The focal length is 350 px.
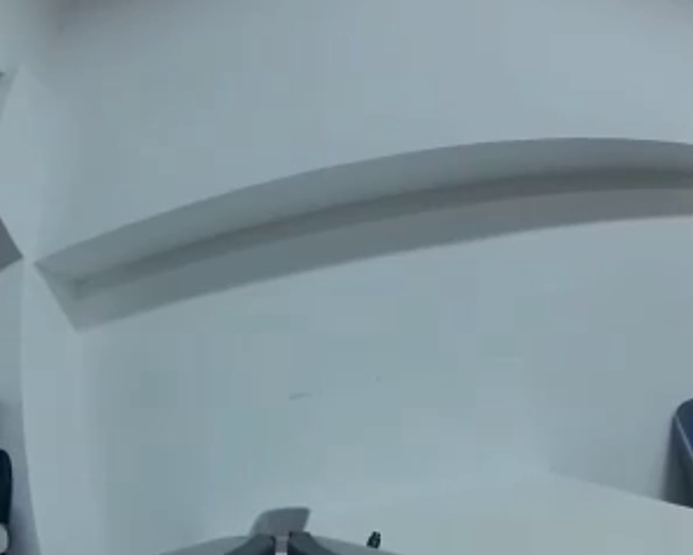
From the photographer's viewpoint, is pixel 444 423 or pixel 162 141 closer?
pixel 444 423

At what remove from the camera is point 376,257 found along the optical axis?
0.889 meters

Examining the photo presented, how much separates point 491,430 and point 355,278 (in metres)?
0.474

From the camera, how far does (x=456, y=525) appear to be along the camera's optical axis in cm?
51.4

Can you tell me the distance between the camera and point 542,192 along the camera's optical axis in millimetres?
981

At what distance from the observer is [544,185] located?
991 millimetres

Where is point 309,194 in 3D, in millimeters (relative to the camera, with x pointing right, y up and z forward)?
(-87, 201, 861)

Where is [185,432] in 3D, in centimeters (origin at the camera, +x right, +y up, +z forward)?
(-37.7, -35.6, 71.2)

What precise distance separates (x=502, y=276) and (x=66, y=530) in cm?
123.0

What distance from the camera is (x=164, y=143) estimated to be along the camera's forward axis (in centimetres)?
83.3

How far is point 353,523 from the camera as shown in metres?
0.638

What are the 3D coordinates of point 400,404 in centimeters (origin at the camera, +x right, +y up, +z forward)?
(12.5, -27.8, 75.1)

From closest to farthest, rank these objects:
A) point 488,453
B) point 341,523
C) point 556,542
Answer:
1. point 556,542
2. point 341,523
3. point 488,453

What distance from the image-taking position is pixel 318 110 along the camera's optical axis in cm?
85.5

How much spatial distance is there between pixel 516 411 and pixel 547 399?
86mm

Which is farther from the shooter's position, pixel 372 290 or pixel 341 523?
pixel 372 290

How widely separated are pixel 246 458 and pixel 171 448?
0.628ft

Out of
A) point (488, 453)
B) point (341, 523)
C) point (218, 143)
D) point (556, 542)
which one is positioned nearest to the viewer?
point (556, 542)

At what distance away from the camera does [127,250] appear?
83.3 cm

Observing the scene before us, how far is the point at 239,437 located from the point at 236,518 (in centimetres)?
19.3

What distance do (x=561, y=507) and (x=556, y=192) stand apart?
2.728ft

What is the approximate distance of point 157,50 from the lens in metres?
1.005

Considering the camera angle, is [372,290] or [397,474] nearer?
[397,474]
